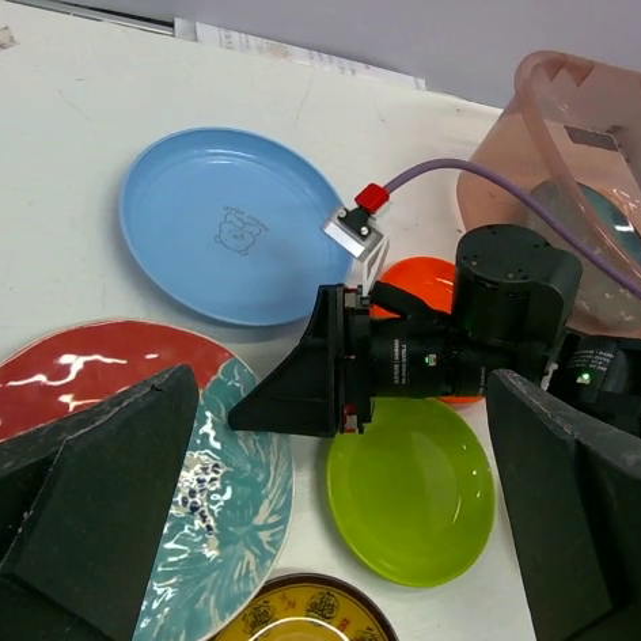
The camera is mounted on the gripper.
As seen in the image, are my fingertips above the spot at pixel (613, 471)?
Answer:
Yes.
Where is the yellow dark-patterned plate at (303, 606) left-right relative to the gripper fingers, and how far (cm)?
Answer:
Left by 3.1 cm.
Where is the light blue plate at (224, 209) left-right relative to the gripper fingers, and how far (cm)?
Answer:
Left by 11.4 cm.
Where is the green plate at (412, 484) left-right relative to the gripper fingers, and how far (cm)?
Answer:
Right by 4.8 cm.
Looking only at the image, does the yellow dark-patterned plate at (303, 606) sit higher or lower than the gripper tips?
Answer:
Lower.
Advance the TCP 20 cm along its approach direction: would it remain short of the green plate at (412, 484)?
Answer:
No.
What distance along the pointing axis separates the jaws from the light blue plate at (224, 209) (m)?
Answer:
About 0.291 m.
